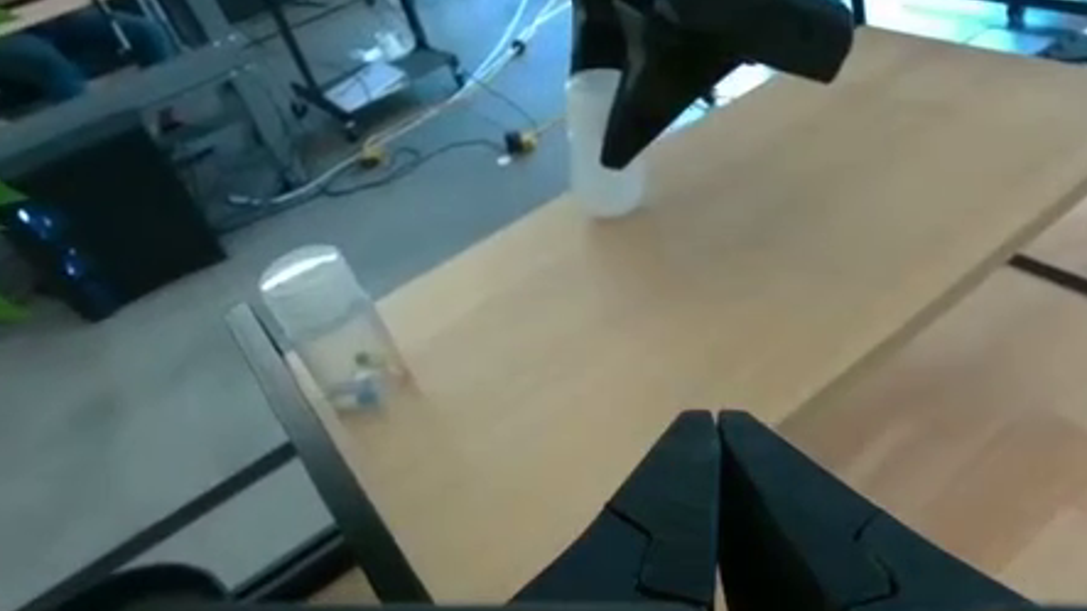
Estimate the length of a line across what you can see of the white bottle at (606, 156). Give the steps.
Physical size: about 7.0 cm
Edges: (602, 69), (609, 216)
Apparent size = sqrt((609 - 602)^2 + (216 - 69)^2) = 147 px
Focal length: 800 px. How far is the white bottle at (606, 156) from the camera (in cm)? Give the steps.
Depth = focal length * physical size / apparent size = 800 * 7.0 / 147 = 38.1 cm
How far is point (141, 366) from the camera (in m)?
2.29
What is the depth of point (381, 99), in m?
3.26
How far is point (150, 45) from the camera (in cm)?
274.7
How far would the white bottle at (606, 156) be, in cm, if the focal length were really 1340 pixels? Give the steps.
Depth = focal length * physical size / apparent size = 1340 * 7.0 / 147 = 63.8 cm
